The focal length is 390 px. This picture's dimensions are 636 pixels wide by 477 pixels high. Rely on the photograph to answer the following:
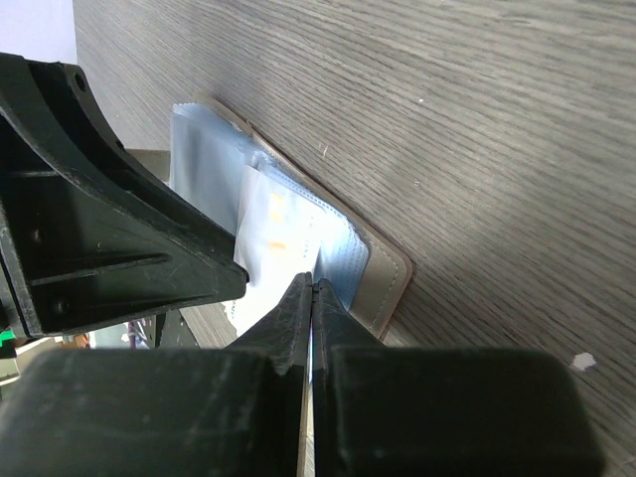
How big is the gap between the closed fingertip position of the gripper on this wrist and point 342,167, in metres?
0.046

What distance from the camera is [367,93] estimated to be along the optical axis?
0.125 meters

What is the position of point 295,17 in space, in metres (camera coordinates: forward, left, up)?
(0.146, 0.009, 0.083)

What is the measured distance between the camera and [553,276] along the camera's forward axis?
0.294 ft

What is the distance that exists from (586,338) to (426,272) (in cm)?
4.3

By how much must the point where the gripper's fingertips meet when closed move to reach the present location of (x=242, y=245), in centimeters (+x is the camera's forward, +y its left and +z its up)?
(3.0, 3.2, 1.4)

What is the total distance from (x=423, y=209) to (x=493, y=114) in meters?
0.032

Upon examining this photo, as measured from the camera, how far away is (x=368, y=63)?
122 mm

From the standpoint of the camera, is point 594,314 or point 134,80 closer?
point 594,314

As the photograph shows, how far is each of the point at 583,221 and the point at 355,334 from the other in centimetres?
5.5

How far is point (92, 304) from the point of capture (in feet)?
0.515

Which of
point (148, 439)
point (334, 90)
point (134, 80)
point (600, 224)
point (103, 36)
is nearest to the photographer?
point (148, 439)

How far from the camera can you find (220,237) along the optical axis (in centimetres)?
18.8

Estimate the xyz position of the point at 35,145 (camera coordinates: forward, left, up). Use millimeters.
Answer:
(121, 89, 29)

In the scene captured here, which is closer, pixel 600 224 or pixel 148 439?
pixel 148 439

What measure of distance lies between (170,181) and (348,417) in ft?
0.735

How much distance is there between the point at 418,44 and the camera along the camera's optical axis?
4.22 inches

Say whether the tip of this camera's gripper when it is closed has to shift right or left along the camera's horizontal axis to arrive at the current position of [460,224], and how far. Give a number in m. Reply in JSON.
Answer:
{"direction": "right", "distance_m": 0.041}

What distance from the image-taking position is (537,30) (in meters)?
0.084

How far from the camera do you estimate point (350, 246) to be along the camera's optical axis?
0.446ft

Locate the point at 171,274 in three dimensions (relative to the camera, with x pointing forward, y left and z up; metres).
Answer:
(0.161, 0.061, -0.015)

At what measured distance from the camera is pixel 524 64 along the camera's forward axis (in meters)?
0.087

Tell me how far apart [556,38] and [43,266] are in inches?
6.75

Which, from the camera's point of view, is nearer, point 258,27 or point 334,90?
point 334,90

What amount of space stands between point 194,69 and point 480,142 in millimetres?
183

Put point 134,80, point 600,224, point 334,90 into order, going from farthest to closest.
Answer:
point 134,80 → point 334,90 → point 600,224

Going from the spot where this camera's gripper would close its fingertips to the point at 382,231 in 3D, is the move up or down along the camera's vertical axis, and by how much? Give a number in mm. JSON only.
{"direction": "up", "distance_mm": 20}
